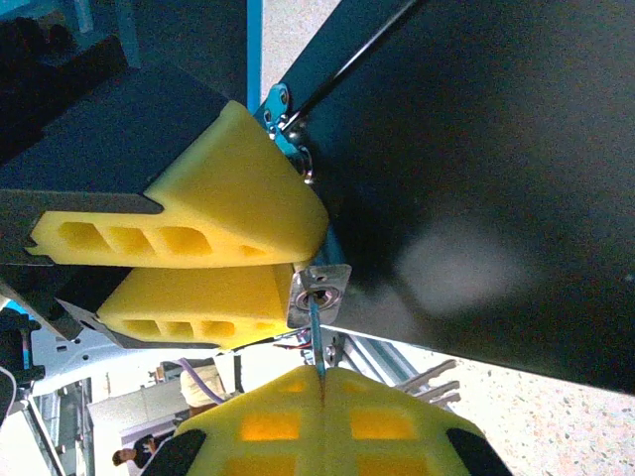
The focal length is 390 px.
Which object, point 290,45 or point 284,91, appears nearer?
point 284,91

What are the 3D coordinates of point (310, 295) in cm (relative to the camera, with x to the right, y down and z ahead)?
(-0.2, 1.3, 9.9)

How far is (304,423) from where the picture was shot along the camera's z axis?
0.067 meters

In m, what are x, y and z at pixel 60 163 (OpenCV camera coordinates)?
(-0.052, -0.016, 0.077)

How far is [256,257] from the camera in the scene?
9.0 centimetres

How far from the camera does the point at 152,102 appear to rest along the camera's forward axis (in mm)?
91

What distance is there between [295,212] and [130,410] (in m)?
5.564

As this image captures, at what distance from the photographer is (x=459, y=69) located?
0.062m

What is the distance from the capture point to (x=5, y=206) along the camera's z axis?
0.253 feet

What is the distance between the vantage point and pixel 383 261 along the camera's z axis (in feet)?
0.312

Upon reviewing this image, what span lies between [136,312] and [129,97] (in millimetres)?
60

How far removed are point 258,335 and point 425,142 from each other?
7.9cm

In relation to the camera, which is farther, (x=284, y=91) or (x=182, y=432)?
(x=284, y=91)

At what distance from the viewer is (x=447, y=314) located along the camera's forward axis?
80 mm

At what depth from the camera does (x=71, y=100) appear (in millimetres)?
103

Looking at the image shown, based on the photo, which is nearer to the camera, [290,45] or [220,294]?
[220,294]

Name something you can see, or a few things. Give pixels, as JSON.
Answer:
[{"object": "key", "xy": [316, 338]}]

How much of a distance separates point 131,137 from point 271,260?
0.132ft
